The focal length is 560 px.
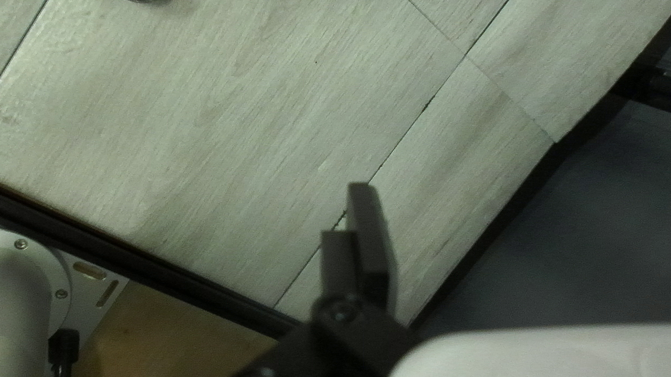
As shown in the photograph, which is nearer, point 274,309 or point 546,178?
point 274,309

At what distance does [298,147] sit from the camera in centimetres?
49.5

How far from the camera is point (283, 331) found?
55.4 centimetres

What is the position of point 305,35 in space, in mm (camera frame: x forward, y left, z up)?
(458, 25, 126)

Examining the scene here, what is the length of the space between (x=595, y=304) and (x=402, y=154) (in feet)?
0.87

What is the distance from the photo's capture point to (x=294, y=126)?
0.49m

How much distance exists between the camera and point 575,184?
67.5 centimetres

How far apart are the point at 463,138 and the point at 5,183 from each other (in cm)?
40.9

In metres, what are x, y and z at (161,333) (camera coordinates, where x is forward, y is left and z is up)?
(0.519, 0.166, -0.138)

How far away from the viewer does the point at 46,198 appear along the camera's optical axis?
0.43 m

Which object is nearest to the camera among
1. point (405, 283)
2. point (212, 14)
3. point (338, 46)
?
point (212, 14)

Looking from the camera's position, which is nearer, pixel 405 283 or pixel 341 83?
pixel 341 83

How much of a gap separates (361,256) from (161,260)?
40.9cm

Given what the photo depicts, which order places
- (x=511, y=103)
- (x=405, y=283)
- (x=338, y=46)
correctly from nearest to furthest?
1. (x=338, y=46)
2. (x=511, y=103)
3. (x=405, y=283)

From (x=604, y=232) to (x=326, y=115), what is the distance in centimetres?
35.0

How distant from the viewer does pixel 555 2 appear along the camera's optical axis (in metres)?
0.54

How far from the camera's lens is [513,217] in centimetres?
68.7

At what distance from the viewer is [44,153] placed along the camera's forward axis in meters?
0.42

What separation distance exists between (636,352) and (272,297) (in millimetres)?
492

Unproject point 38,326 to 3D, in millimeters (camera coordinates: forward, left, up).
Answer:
(353, 195, -91)

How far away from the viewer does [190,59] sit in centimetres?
43.1

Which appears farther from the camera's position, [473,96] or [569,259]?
[569,259]

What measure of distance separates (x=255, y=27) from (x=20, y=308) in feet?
0.87
